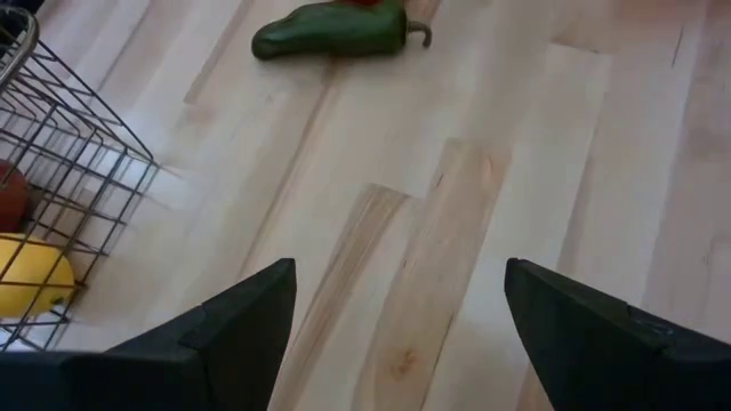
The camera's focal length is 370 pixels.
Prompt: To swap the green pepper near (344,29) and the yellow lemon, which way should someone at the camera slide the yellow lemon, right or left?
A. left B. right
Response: B.

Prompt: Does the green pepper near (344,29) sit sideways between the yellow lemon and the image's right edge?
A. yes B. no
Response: A.

